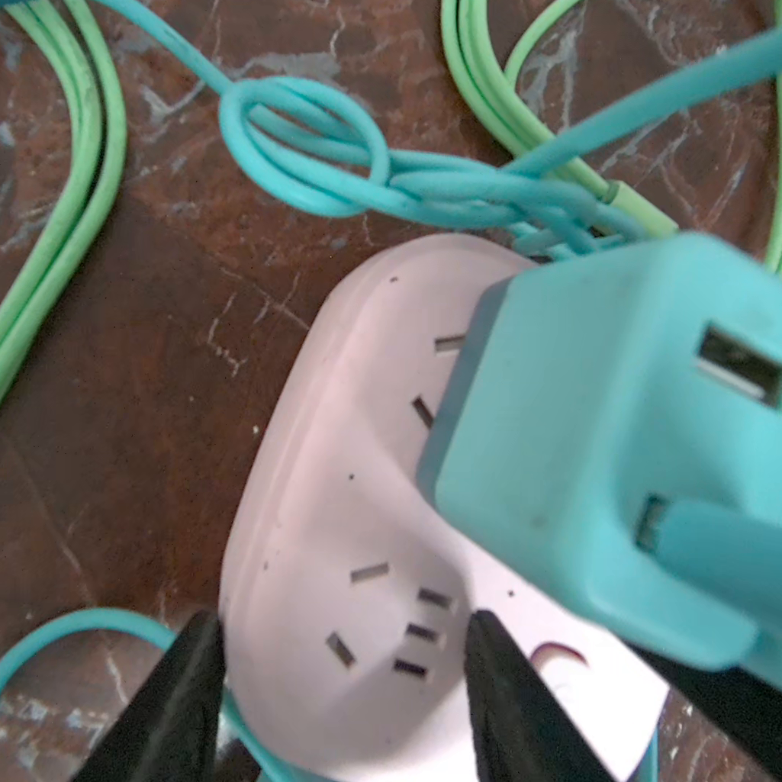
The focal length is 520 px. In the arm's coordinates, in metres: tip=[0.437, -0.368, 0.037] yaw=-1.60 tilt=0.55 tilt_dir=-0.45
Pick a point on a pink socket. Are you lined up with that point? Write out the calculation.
Pink socket: at (352, 529)
Where the gripper would land: (341, 646)
Gap right in the image ≈ 0.001 m
Gap up in the image ≈ 0.021 m
Image right, in the arm's axes = (cos(yaw), sin(yaw)) = (cos(-1.60), sin(-1.60)) = (-0.029, -1.000)
Image up, in the arm's axes = (-sin(yaw), cos(yaw)) = (1.000, -0.029)
Move = gap right × image right + gap up × image up = 0.001 × (-0.029, -1.000) + 0.021 × (1.000, -0.029) = (0.021, -0.002) m
Target = tip + move = (0.437, -0.368) + (0.021, -0.002) = (0.458, -0.370) m
Length of the move = √(0.021² + (-0.002)²) = 0.021 m
Lined up (within 0.02 m)? 0.021 ≥ 0.02, so no
